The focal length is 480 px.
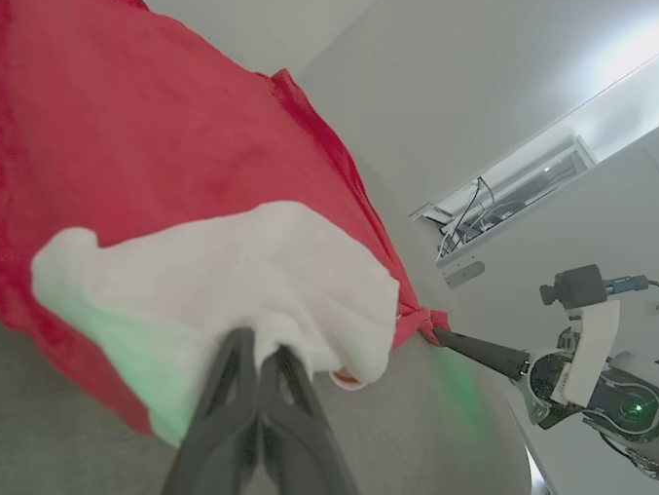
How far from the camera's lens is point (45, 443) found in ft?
0.440

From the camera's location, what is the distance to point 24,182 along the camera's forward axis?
0.492ft

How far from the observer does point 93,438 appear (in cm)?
14.7

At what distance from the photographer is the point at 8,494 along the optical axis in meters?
0.119

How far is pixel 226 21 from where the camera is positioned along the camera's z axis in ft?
1.804

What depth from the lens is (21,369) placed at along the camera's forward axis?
0.458 ft
